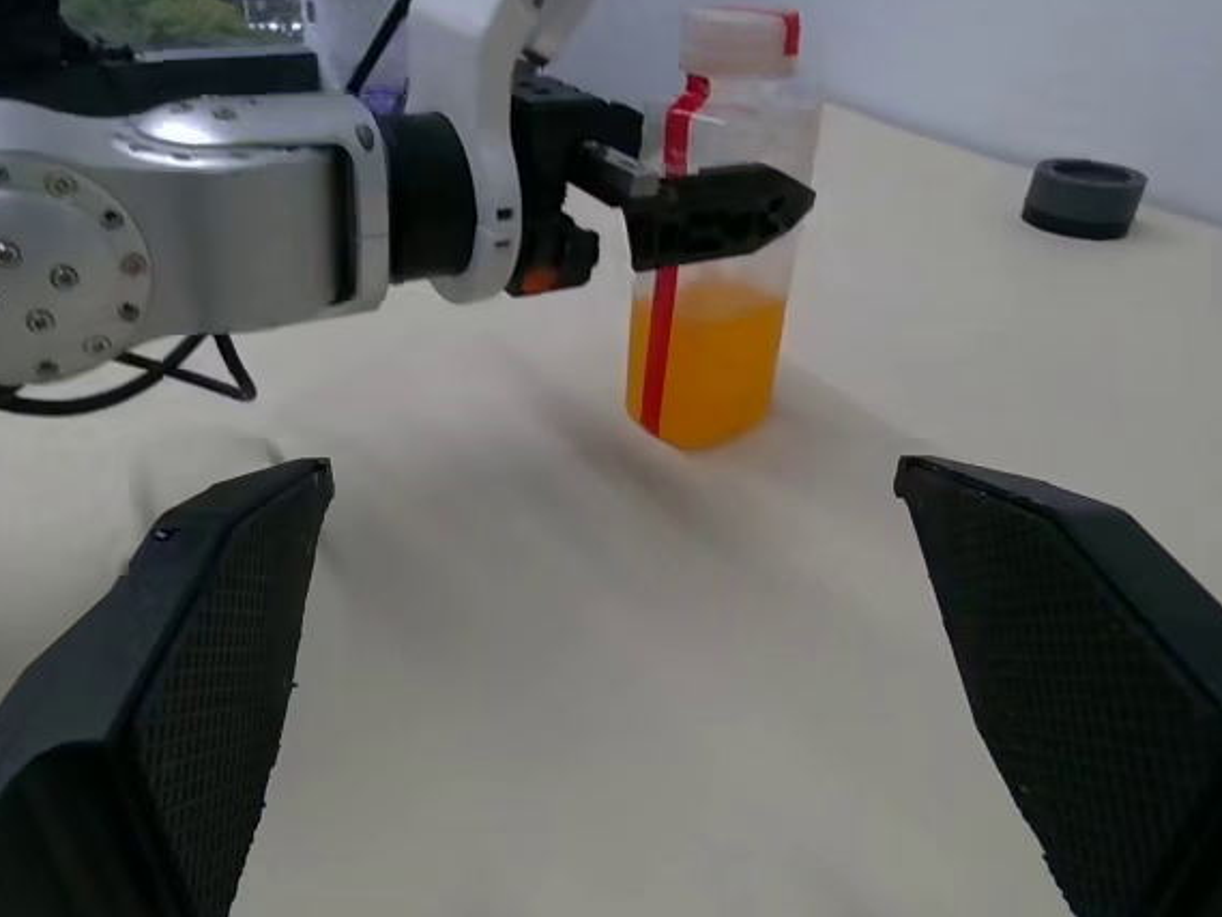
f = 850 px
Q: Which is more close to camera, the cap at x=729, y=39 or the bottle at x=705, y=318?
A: The cap
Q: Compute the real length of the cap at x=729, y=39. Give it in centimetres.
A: 3.7 cm
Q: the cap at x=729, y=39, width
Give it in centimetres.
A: 2.1 cm
